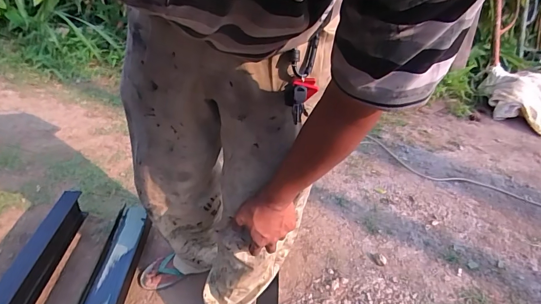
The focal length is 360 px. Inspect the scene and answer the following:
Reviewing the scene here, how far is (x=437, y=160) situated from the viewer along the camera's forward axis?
167.7 cm

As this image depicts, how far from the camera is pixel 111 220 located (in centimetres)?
124.1

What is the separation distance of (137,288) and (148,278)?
0.037 m

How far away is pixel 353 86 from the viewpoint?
0.340 metres

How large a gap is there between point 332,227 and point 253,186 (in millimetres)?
740

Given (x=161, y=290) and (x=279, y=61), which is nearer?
(x=279, y=61)

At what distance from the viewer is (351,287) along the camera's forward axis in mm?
1074

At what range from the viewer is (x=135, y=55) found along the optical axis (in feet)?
1.987

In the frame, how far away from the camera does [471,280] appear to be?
111.7cm

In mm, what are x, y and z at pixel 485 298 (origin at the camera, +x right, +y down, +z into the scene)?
(645, 441, 1065)

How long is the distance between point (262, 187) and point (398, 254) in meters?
0.793

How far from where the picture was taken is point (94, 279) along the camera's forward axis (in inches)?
37.34

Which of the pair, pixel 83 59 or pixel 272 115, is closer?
pixel 272 115

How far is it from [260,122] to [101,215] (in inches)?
37.47

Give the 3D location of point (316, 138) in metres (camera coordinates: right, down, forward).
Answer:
(0.062, -0.019, 0.475)

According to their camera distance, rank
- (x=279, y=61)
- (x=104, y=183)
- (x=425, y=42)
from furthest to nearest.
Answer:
(x=104, y=183) → (x=279, y=61) → (x=425, y=42)

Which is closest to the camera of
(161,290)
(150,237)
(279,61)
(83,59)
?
(279,61)

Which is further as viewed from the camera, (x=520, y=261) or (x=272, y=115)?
(x=520, y=261)

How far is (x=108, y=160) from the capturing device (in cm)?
153.4

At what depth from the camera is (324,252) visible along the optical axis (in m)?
1.184

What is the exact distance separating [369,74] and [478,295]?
3.449 ft

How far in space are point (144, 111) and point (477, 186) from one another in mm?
1462

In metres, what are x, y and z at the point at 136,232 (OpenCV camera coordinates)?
(-0.410, 0.248, 1.091)
